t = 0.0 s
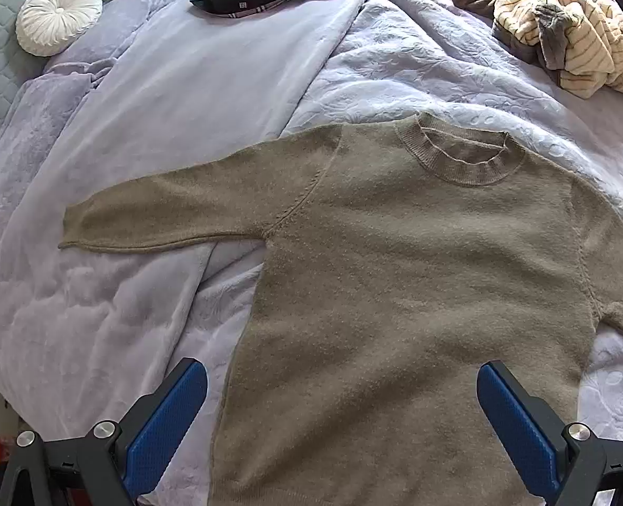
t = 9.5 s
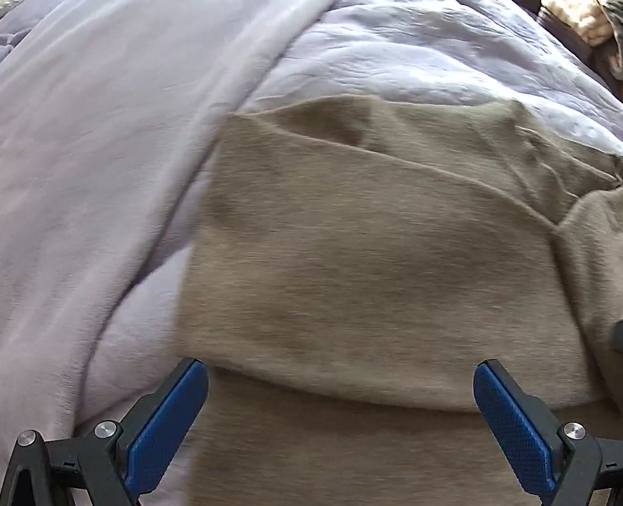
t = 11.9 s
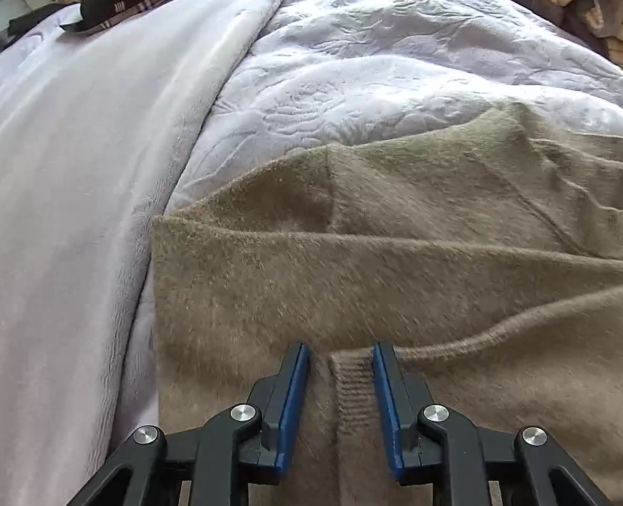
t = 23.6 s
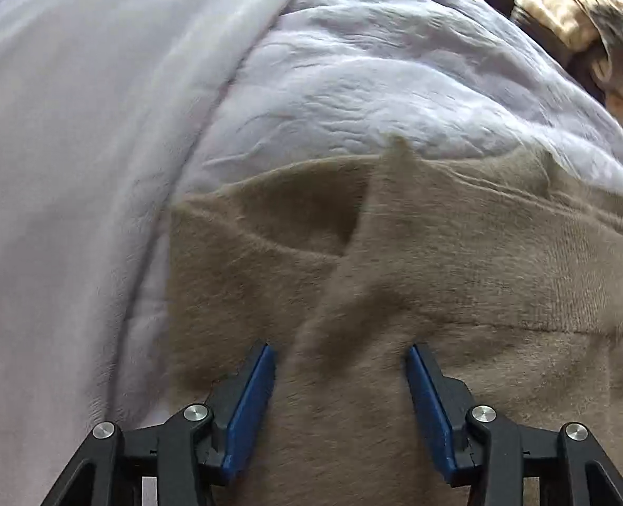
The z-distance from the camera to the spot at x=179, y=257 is 4.7 inches.
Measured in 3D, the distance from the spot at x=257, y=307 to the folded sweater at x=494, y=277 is 4.0 inches.
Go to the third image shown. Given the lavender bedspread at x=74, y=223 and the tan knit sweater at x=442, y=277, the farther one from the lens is the lavender bedspread.
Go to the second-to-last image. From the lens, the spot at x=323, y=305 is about 5.2 inches away.
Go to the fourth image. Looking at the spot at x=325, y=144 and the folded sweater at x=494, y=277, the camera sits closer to the folded sweater at x=494, y=277.
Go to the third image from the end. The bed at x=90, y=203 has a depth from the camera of 7.2 inches.
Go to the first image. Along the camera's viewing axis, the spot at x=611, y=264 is 11.1 inches out.
